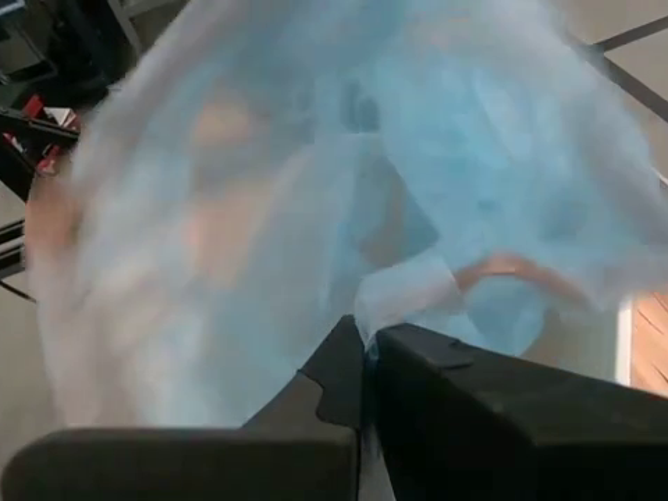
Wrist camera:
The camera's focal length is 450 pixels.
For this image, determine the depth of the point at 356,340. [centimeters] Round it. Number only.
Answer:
9
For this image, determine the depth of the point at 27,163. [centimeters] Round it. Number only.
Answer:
59
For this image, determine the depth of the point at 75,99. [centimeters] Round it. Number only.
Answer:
240
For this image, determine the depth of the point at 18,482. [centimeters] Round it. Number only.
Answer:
4
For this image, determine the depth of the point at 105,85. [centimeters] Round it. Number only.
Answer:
238
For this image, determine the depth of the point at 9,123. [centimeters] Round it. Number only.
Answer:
54
